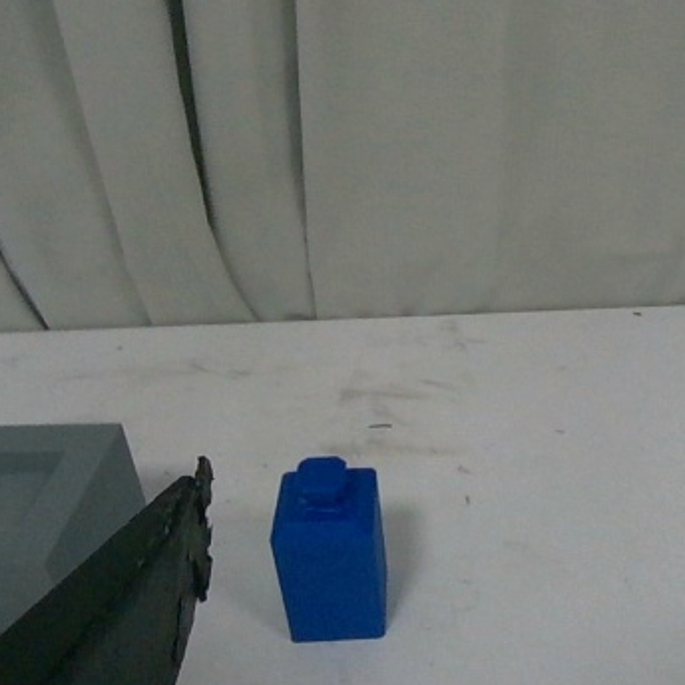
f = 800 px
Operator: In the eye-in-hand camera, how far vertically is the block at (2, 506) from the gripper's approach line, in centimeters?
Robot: down 19.9
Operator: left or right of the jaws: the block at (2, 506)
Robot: left
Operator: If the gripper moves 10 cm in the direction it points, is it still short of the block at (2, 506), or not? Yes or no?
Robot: Yes
